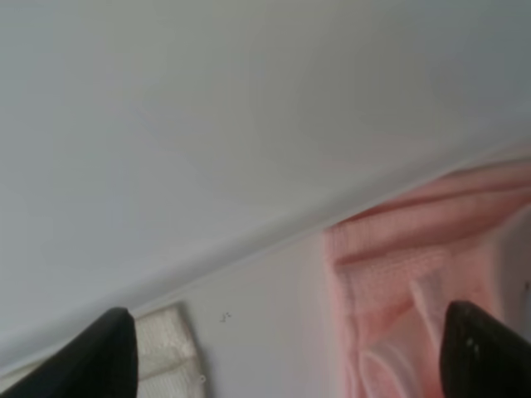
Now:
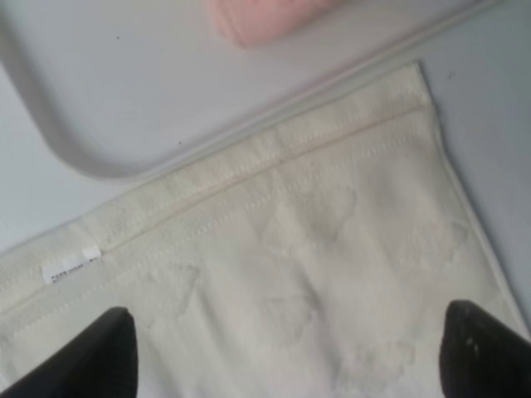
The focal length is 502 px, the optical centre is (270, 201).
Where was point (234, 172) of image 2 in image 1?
out of view
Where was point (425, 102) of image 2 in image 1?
[187, 354]
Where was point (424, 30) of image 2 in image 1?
[188, 268]
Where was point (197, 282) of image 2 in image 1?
out of view
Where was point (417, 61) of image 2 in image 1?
[178, 305]
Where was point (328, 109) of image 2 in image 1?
hidden
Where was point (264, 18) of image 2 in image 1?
out of view
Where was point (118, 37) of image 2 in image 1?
out of view
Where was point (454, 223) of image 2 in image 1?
out of view
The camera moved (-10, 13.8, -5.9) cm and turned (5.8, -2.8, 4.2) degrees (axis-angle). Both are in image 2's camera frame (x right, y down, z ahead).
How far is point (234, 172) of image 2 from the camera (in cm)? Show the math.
Same point in image 1: out of view, so can't triangulate
Estimated depth: about 24.6 cm
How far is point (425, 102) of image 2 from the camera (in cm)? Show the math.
Same point in image 1: (187, 354)
Lens distortion: small
With the camera's turn undone = (187, 354) rotated by (-5.8, 2.8, -4.2) degrees = (223, 415)
Shift in y = 415 - 102 = 313 px
Pixels from centre = 415 - 201 = 214 px
Depth = (focal length * move down - pixels from centre * move ahead) / shift = (502 * 13.8 - 214 * (-5.9)) / 313 = (6927.6 - (-1262.6)) / 313 = 8190.2 / 313 = 26.2 cm
